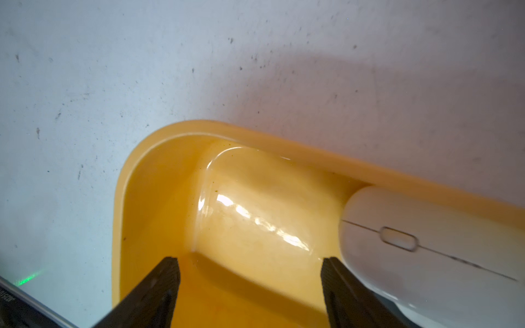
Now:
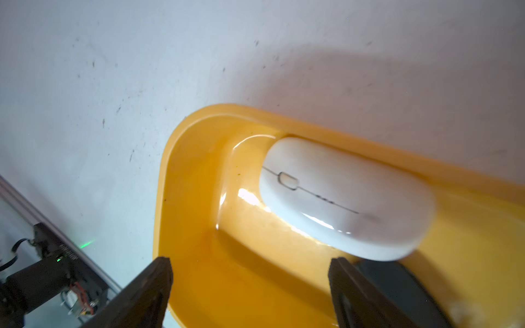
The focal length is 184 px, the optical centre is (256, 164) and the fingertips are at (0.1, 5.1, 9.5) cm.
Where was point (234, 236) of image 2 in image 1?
[214, 259]
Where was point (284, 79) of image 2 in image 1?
[265, 83]
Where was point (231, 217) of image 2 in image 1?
[209, 239]
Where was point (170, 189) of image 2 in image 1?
[130, 223]
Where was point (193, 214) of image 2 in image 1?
[164, 243]
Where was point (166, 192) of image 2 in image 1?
[125, 228]
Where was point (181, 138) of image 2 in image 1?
[141, 163]
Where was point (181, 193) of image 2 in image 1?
[147, 223]
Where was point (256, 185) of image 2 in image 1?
[238, 202]
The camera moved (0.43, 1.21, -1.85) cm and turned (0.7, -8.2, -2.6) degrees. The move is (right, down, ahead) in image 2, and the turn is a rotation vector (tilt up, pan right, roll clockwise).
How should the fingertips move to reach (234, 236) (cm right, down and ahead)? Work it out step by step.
In image 1: (214, 259)
Lens distortion: small
Corrected for the turn = (214, 259) rotated by (-0.7, 8.2, 2.6) degrees = (237, 258)
Shift in y = 258 - 236 = 22 px
Pixels from centre = 258 - 164 = 94 px
Depth = (focal length * move down - pixels from centre * move ahead) / shift = (184 * 1.21 - 94 * (-1.85)) / 22 = (222.64 - (-173.9)) / 22 = 396.54 / 22 = 18.0 cm
Right of the camera: about -2.2 cm
Down from the camera: about 6.6 cm
From the fingertips = (right, down, depth) - fingertips = (-2.2, 6.6, 18.0) - (0.1, 5.1, 9.5) = (-2.3, 1.5, 8.5) cm
Between the fingers? no
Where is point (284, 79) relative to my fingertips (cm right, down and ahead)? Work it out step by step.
In image 1: (265, 83)
Lens distortion: small
Corrected for the turn = (265, 83) rotated by (-0.7, 8.2, 2.6) degrees = (295, 85)
Shift in x = 295 - 284 = 11 px
Pixels from centre = 295 - 256 = 39 px
Depth = (focal length * move right - pixels from centre * move ahead) / shift = (184 * 0.43 - 39 * (-1.85)) / 11 = (79.12 - (-72.15)) / 11 = 151.27 / 11 = 13.8 cm
Right of the camera: about 2.1 cm
Down from the camera: about -5.9 cm
From the fingertips = (right, down, depth) - fingertips = (2.1, -5.9, 13.8) - (0.1, 5.1, 9.5) = (2.0, -11.0, 4.3) cm
Between the fingers? no
